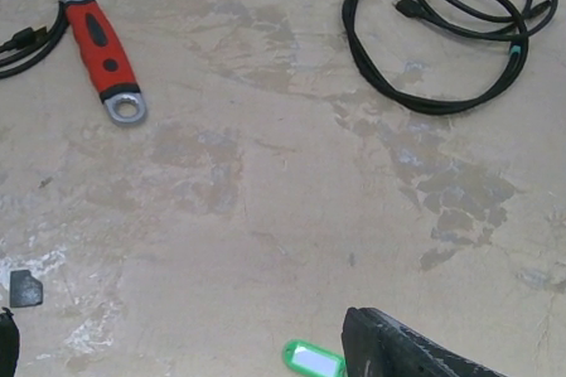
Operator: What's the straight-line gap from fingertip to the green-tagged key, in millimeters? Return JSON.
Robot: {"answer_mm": 240}
